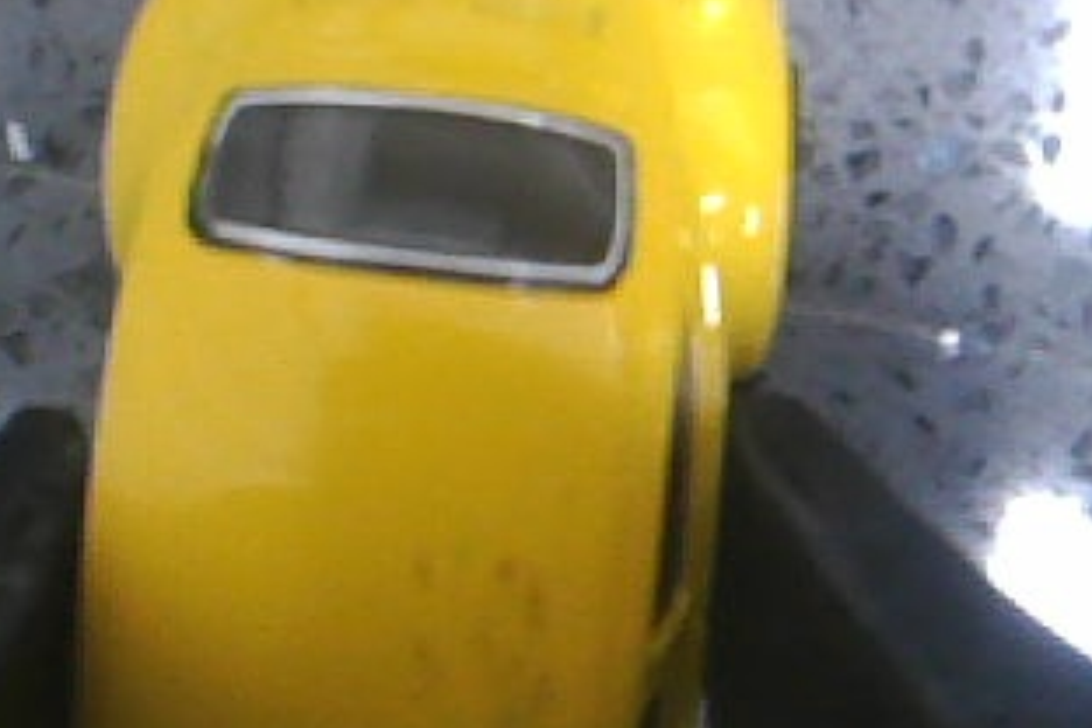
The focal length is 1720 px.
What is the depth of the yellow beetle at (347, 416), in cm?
10.3
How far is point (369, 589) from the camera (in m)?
0.10
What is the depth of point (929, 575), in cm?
9.2
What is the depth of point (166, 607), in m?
0.10
